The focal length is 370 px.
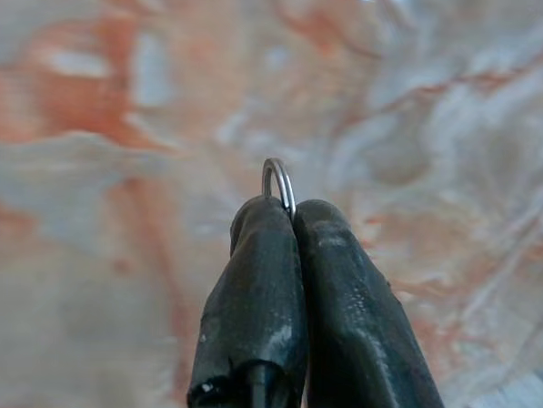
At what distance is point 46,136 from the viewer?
0.518 feet

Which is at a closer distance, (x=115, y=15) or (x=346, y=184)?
(x=115, y=15)

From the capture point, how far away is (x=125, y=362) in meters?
0.248

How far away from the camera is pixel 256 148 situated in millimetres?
206

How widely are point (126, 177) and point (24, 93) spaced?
0.056 meters

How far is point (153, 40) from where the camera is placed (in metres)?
0.156

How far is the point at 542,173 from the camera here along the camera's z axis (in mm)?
363

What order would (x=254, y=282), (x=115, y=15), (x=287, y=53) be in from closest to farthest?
1. (x=254, y=282)
2. (x=115, y=15)
3. (x=287, y=53)

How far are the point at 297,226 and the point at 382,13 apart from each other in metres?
0.165

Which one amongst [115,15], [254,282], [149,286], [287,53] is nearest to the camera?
[254,282]

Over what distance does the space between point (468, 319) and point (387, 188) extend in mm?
318

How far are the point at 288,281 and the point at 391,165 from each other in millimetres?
220

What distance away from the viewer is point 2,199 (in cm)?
16.4

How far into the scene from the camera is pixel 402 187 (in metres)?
0.279

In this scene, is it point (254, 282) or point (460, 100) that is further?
point (460, 100)

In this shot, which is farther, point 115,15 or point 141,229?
point 141,229

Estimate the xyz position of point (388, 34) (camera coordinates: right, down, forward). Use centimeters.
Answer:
(6.4, -9.3, 20.3)

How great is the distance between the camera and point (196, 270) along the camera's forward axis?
23.3 centimetres

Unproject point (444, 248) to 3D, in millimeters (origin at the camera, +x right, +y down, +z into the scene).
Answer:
(165, 42, 356)

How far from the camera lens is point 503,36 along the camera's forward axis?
9.47 inches

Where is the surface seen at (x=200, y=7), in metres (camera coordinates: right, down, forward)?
(-0.031, -0.084, 0.157)

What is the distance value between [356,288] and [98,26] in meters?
0.145

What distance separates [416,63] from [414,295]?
0.247 metres
